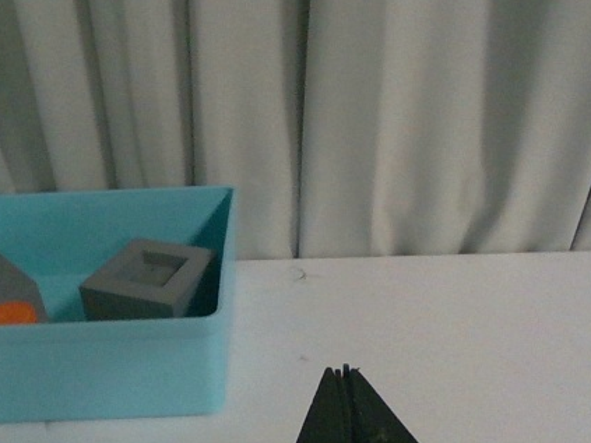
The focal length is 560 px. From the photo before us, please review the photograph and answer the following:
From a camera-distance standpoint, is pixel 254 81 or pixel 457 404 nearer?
pixel 457 404

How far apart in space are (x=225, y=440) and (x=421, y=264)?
0.32 meters

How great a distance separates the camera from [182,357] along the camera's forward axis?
1.303 ft

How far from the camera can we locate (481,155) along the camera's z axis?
23.36 inches

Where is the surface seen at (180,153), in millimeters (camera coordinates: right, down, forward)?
(-119, -70, 576)

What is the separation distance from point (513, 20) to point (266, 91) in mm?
234

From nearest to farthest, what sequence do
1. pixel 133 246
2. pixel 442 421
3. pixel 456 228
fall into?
pixel 442 421
pixel 133 246
pixel 456 228

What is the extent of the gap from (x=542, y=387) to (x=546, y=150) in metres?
0.24

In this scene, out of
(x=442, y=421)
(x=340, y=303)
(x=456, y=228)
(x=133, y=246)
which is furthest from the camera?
(x=456, y=228)

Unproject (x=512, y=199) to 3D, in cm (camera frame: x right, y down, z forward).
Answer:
(23.1, -2.3, 60.6)

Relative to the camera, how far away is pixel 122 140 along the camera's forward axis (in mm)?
563

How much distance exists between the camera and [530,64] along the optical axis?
53.3cm

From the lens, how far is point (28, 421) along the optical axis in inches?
16.72

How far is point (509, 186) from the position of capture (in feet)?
1.97

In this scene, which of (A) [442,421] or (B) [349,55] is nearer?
(A) [442,421]

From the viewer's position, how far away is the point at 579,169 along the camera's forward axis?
586mm

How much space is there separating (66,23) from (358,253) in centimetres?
38.1

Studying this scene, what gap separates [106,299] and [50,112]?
0.685 feet

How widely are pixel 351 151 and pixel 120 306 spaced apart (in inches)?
10.70

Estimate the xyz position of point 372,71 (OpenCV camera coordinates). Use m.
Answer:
(0.070, -0.137, 0.524)

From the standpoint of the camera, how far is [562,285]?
59.4cm

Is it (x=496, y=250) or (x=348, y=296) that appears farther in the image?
(x=496, y=250)

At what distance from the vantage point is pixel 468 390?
1.508 ft
